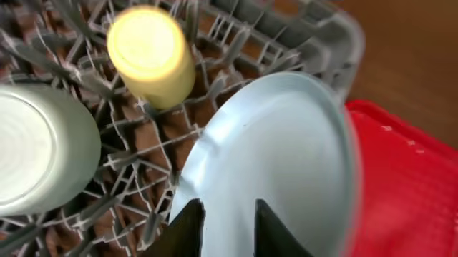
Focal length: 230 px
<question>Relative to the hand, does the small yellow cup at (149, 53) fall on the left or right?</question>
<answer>left</answer>
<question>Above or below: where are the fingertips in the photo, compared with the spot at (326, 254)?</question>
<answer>above</answer>
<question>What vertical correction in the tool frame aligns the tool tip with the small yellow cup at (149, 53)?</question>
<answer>up by 47 mm</answer>
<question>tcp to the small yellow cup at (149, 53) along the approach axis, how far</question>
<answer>108 mm</answer>
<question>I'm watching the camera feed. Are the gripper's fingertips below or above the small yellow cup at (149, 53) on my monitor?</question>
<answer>below</answer>
